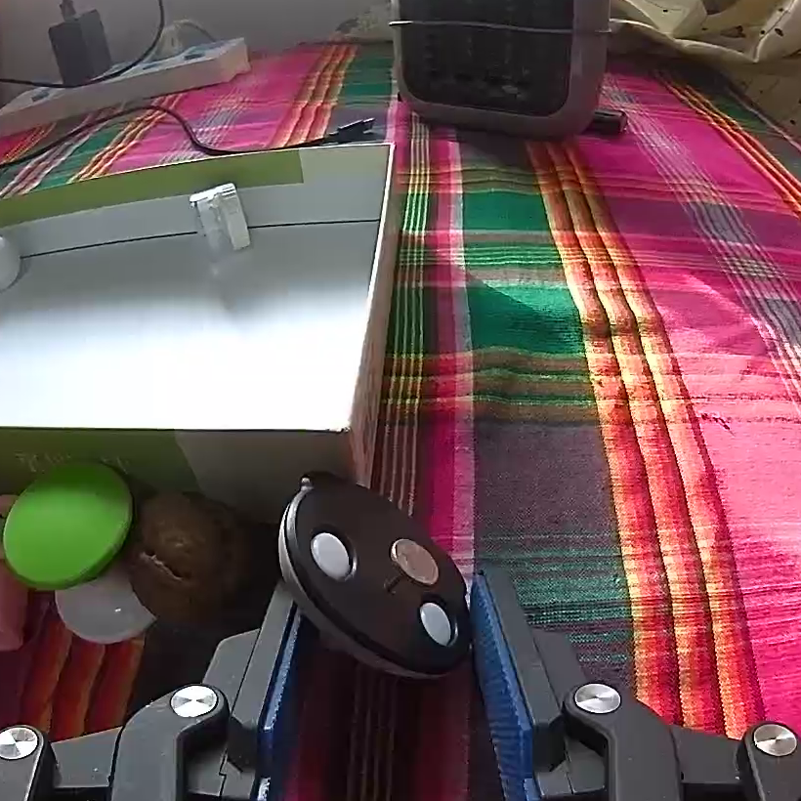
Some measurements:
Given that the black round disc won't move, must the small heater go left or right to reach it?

left

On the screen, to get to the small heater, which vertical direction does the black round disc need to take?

up

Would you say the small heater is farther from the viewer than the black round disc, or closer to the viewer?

farther

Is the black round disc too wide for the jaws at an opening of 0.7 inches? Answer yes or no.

Yes.

